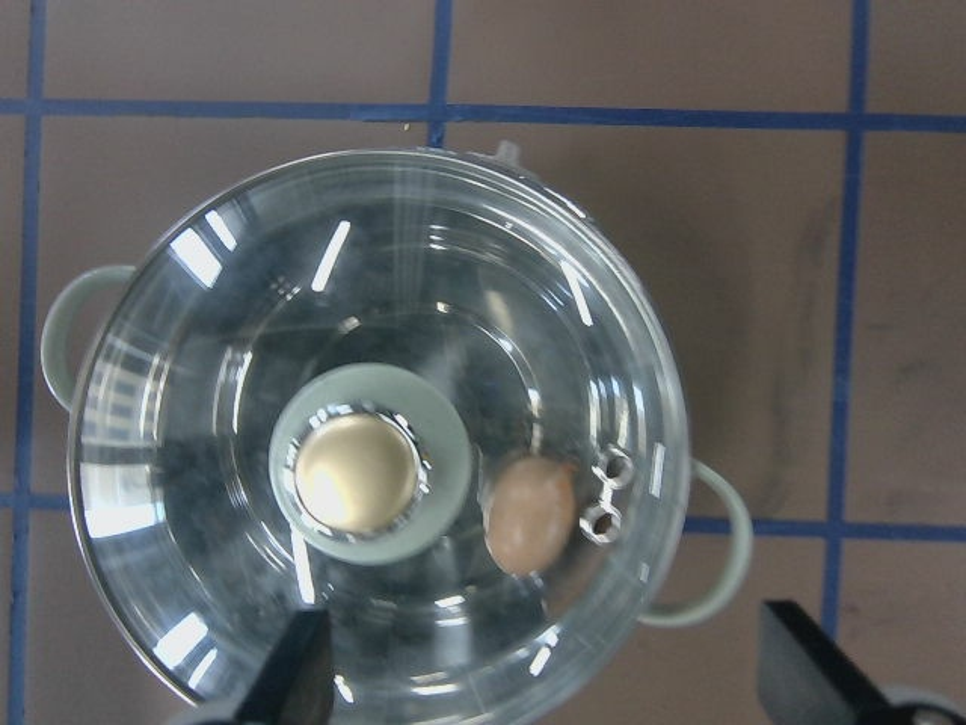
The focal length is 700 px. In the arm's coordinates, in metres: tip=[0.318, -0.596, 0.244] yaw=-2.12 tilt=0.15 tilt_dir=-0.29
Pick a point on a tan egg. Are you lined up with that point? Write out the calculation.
Tan egg: pixel (532, 506)
Spot straight below the gripper: (529, 518)
Offset right in the image ≈ 0.001 m
Offset up in the image ≈ 0.005 m
Image right, in the arm's axes = (cos(yaw), sin(yaw)) = (cos(-2.12), sin(-2.12)) = (-0.522, -0.853)
Image up, in the arm's axes = (-sin(yaw), cos(yaw)) = (0.853, -0.522)
Move = offset right · image right + offset up · image up = 0.001 · (-0.522, -0.853) + 0.005 · (0.853, -0.522) = (0.004, -0.003) m
Target = tip + move = (0.318, -0.596) + (0.004, -0.003) = (0.322, -0.599) m
Distance to move = √(0.004² + (-0.003)²) = 0.005 m
Lined up (within 0.02 m)? 0.005 < 0.02, so yes
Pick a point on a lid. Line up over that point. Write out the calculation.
Lid: pixel (381, 396)
Spot straight below the gripper: (529, 518)
Offset right in the image ≈ -0.050 m
Offset up in the image ≈ 0.053 m
Image right, in the arm's axes = (cos(yaw), sin(yaw)) = (cos(-2.12), sin(-2.12)) = (-0.522, -0.853)
Image up, in the arm's axes = (-sin(yaw), cos(yaw)) = (0.853, -0.522)
Move = offset right · image right + offset up · image up = -0.050 · (-0.522, -0.853) + 0.053 · (0.853, -0.522) = (0.071, 0.015) m
Target = tip + move = (0.318, -0.596) + (0.071, 0.015) = (0.389, -0.581) m
Distance to move = √(0.071² + 0.015²) = 0.073 m
Lined up before moving (within 0.02 m)? 0.073 ≥ 0.02, so no
